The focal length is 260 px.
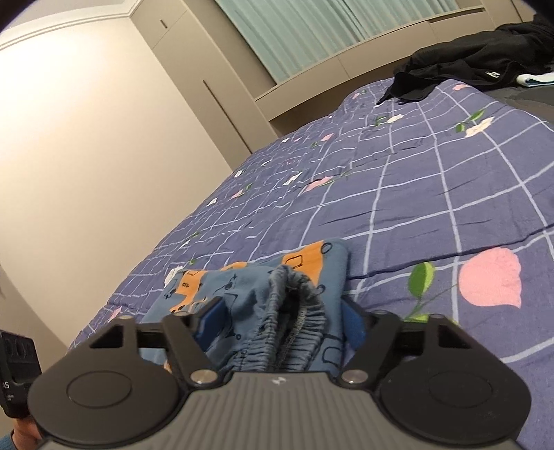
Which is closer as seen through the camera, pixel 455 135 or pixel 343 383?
pixel 343 383

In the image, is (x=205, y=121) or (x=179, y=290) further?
(x=205, y=121)

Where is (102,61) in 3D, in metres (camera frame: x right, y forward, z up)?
(-1.376, 1.255, 1.398)

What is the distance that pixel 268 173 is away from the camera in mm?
681

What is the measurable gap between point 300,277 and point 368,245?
0.087 meters

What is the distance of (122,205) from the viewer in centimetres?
136.9

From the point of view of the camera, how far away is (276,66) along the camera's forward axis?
1861 millimetres

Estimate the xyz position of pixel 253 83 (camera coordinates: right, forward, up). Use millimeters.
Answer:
(-210, 1738, 1237)

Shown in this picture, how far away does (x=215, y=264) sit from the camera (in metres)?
0.360

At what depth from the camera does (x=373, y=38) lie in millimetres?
1146

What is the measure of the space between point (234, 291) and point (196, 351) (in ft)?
0.307

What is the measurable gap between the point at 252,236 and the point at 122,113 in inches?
69.51

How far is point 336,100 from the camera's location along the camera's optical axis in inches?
63.53

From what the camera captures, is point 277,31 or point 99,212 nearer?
point 99,212

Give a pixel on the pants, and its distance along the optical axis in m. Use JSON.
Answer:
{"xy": [242, 280], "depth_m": 0.163}

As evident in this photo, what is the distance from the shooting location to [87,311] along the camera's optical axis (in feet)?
3.545

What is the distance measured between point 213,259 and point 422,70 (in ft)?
2.478

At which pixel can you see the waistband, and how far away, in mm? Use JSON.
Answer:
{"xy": [294, 312], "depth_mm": 124}

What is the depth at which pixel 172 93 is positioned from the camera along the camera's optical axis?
1770mm
